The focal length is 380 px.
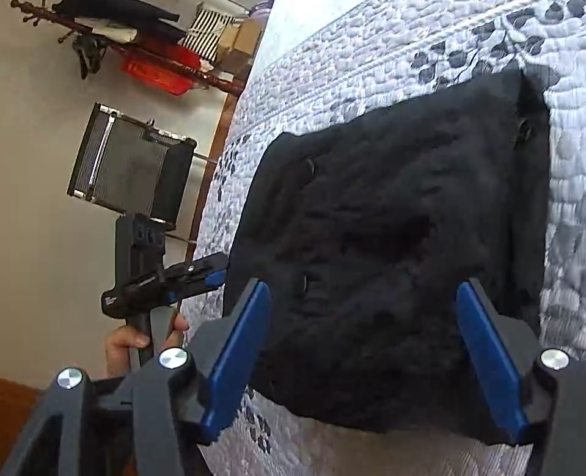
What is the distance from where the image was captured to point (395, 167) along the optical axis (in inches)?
8.27

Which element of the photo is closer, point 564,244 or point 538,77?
point 564,244

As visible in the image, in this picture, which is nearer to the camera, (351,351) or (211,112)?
(351,351)

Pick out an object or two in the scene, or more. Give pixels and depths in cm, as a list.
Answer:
- pants (393, 258): 20.3 cm

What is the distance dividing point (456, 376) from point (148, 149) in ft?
6.650

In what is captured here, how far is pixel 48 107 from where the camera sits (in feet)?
5.866

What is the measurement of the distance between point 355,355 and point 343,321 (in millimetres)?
24

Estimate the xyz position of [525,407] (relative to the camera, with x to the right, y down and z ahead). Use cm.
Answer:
(4.9, 4.0, 6.5)

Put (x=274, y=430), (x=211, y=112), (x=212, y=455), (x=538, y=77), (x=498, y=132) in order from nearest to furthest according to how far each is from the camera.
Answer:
(x=498, y=132) < (x=538, y=77) < (x=274, y=430) < (x=212, y=455) < (x=211, y=112)

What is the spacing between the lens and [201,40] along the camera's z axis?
2.145 metres

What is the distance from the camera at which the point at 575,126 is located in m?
0.178

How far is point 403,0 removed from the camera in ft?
1.289

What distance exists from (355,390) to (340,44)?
1.597 ft

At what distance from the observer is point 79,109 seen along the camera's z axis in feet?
6.236

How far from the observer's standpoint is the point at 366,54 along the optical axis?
43.0 cm

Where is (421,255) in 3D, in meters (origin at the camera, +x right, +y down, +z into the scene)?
(0.066, 0.010, 0.186)

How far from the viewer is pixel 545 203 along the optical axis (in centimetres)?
15.0

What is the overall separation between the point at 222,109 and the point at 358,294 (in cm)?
246.4
